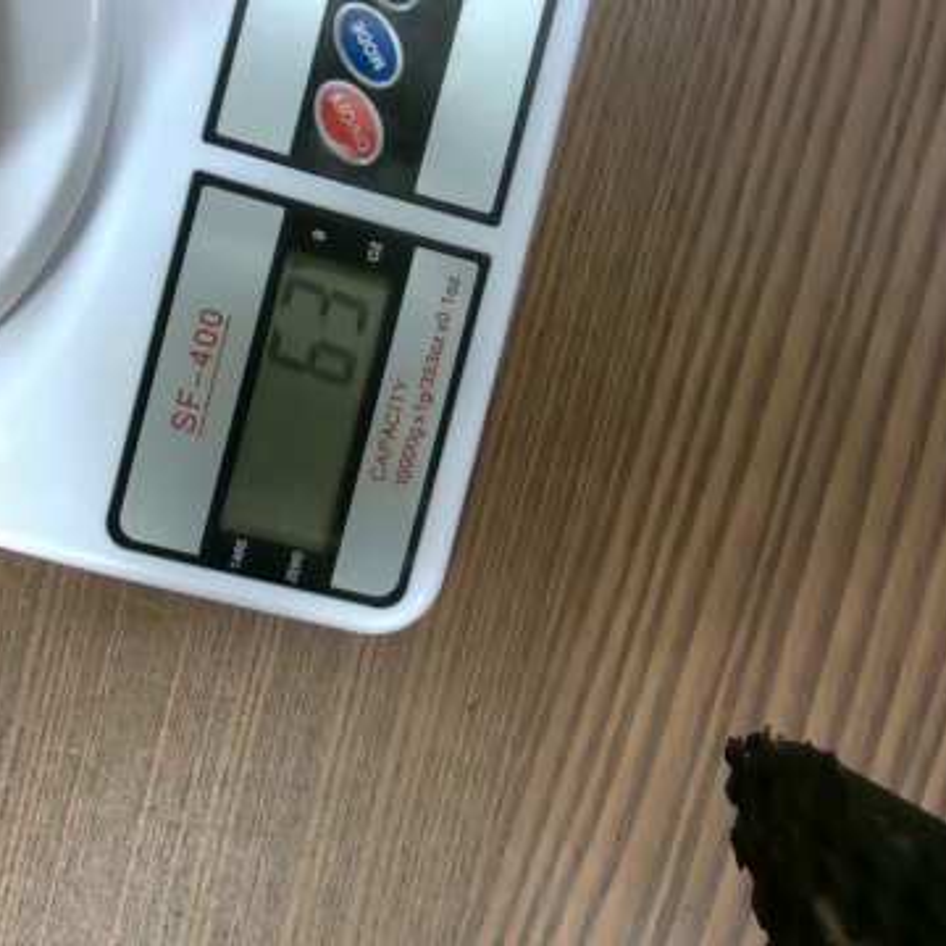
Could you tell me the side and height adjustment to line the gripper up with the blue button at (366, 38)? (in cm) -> 0.2 centimetres right, 7.6 centimetres up.
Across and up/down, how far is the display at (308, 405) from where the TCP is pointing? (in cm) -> 0.9 centimetres left, 1.5 centimetres up.
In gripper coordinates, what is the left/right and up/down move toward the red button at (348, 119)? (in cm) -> 0.2 centimetres left, 6.2 centimetres up.
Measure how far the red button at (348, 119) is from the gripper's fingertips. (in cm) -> 11.3 centimetres.
